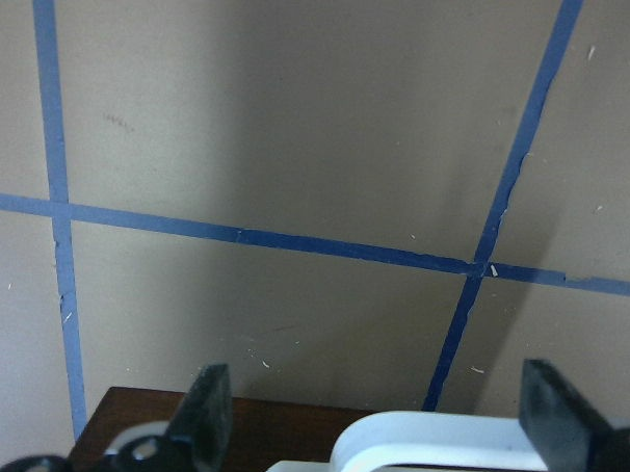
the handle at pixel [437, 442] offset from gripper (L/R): 2 cm to the right
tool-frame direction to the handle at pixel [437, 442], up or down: down
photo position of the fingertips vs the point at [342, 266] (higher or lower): lower
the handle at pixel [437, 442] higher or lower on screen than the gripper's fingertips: lower
